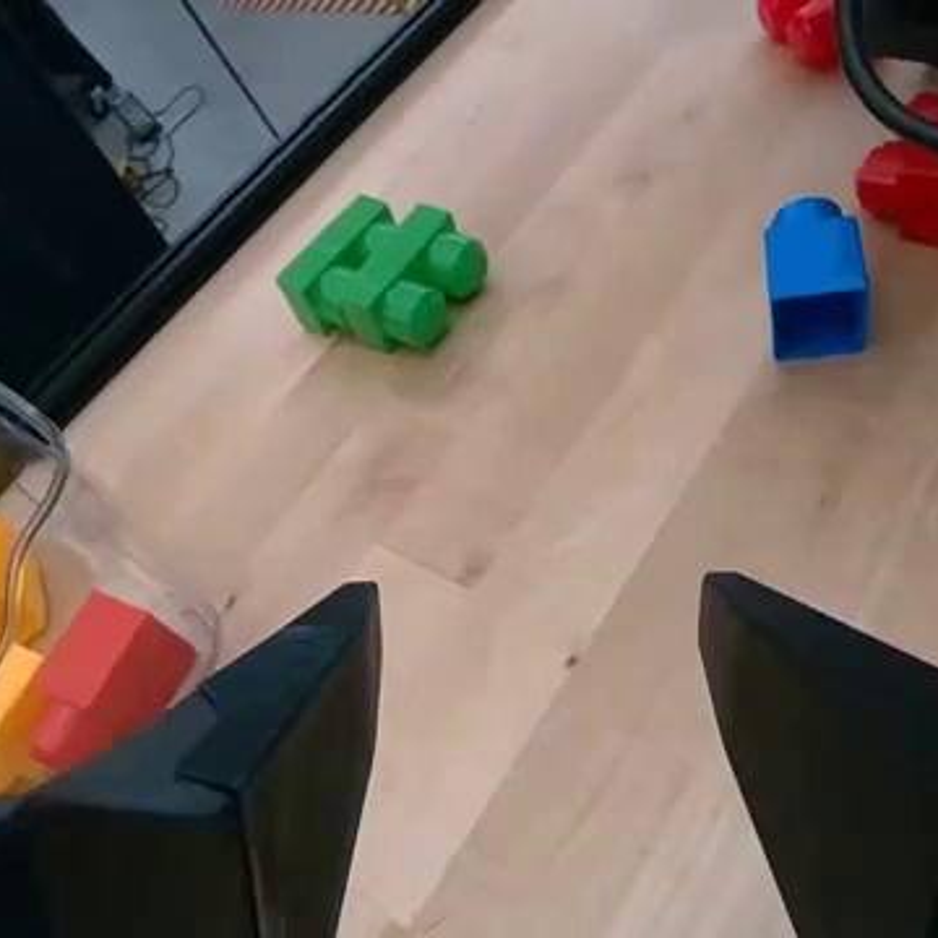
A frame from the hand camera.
Q1. Someone faces the lens and wants the small blue block at (814, 238). Starting from the green block at (379, 277), which way should they reach, their left or right?
A1. Left.

Q2. To stack the small blue block at (814, 238) on top of the green block at (379, 277), which way across the picture must the small blue block at (814, 238) be moved, right or left?
A2. Left.

